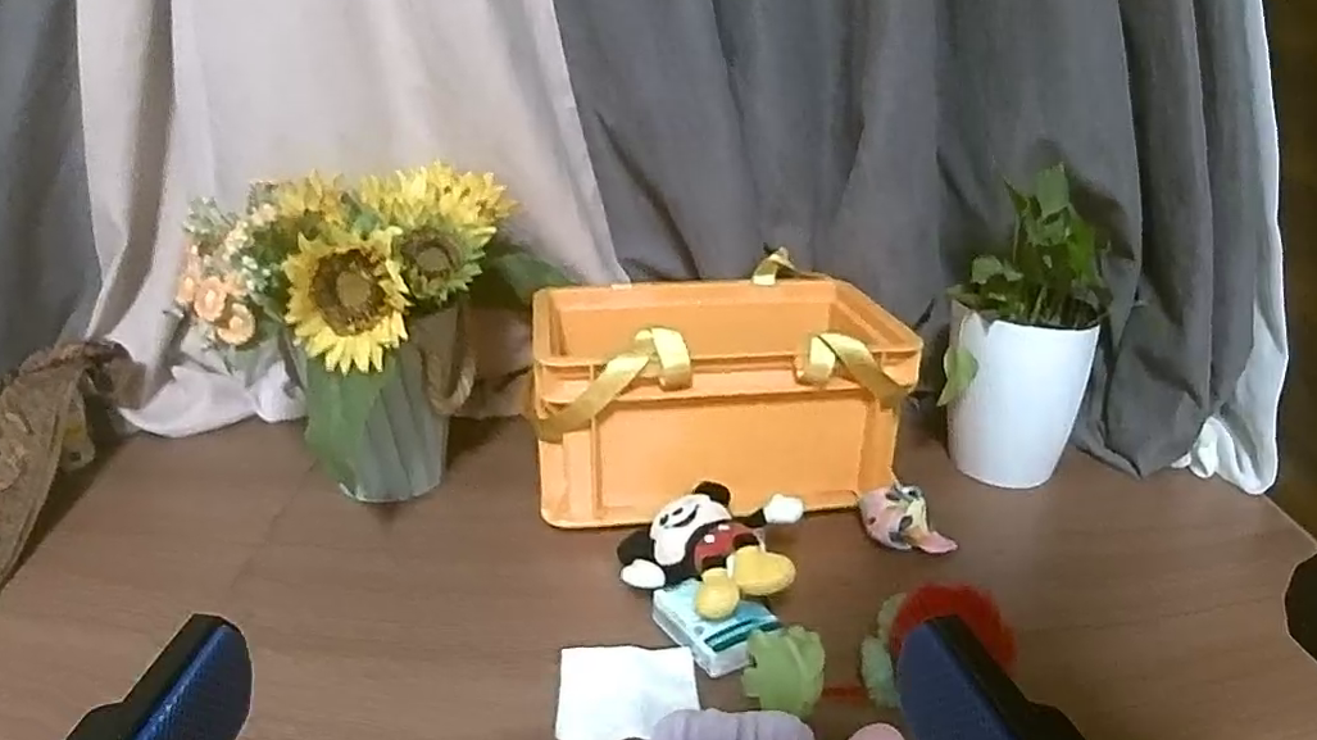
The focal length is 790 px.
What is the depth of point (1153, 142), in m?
0.537
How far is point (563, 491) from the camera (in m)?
0.596
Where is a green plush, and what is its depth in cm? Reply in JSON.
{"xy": [784, 667], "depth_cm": 40.1}
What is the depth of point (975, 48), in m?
0.623
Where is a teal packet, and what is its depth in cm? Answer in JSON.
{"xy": [713, 629], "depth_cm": 44.7}
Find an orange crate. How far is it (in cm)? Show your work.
Pixel: (720, 411)
Edges: (526, 412), (912, 390)
Apparent span = sqrt((912 - 526)^2 + (412 - 390)^2) = 387 px
Physical span: about 28.9 cm
Distance = focal length * physical span / apparent span = 790 * 28.9 / 387 = 59.0 cm
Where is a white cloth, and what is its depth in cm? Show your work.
Pixel: (623, 693)
Edges: (558, 698), (698, 694)
Apparent span = sqrt((698 - 558)^2 + (698 - 694)^2) = 140 px
Physical span: about 8.1 cm
Distance = focal length * physical span / apparent span = 790 * 8.1 / 140 = 45.7 cm
